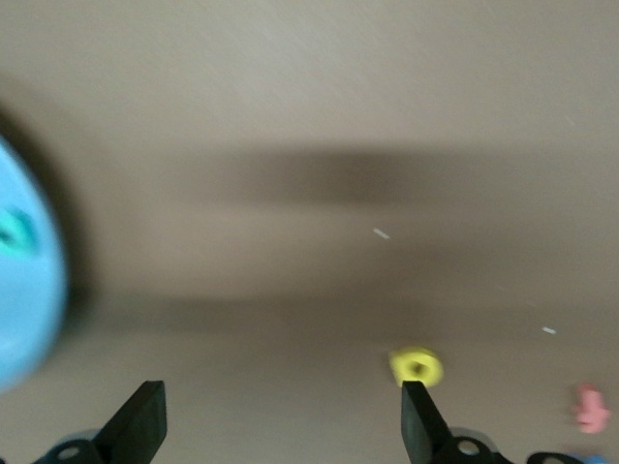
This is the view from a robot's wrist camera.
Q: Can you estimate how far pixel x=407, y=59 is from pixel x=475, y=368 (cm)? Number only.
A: 18.9
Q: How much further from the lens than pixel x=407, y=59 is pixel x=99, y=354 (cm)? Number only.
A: 5.6
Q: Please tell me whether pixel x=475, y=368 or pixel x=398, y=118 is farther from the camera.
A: pixel x=475, y=368
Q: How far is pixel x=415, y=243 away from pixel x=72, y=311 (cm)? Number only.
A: 21.3
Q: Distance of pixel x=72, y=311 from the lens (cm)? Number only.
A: 24.7
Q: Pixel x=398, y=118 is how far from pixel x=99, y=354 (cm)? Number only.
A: 23.3
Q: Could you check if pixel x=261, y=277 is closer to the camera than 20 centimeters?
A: no
